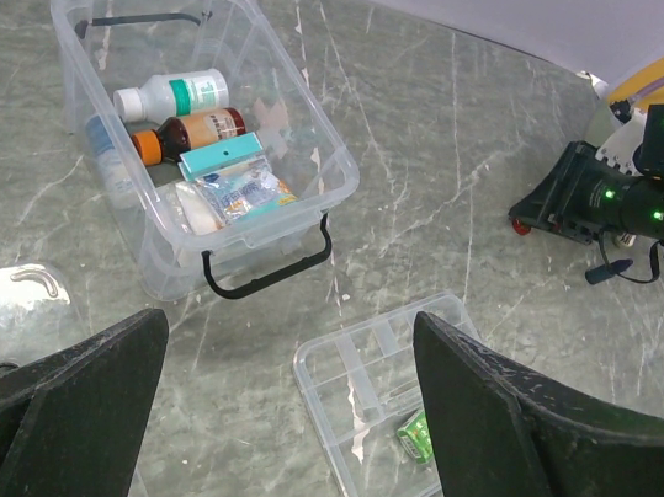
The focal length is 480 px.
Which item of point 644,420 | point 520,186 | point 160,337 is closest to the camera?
point 644,420

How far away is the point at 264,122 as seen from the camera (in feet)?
1.462

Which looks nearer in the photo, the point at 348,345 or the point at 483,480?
the point at 483,480

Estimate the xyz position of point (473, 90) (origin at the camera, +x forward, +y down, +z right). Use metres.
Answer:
(0.731, -0.234, 0.209)

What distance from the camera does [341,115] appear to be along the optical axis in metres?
0.582

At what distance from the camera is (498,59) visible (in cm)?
80.2

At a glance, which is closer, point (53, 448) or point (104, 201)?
point (53, 448)

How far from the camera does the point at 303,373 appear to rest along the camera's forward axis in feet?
1.383

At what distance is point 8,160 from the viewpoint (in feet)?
1.256

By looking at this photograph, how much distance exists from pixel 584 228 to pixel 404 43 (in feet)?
1.171

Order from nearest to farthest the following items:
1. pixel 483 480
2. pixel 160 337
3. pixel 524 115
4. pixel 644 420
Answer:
pixel 644 420 < pixel 483 480 < pixel 160 337 < pixel 524 115

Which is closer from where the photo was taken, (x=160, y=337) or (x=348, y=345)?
(x=160, y=337)

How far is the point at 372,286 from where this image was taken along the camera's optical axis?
496mm

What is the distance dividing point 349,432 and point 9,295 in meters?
0.294

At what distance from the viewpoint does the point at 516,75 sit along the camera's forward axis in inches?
31.80

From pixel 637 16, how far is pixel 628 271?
0.438m

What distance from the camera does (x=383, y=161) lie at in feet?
1.904

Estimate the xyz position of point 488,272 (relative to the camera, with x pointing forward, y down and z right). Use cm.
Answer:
(58.1, 2.9, 18.5)

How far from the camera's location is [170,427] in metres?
0.355

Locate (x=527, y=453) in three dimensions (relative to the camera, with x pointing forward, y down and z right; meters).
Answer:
(0.073, 0.031, 0.030)

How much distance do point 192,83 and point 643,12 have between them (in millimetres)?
777

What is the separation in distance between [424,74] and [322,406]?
0.493m

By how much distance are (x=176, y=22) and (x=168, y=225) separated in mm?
226
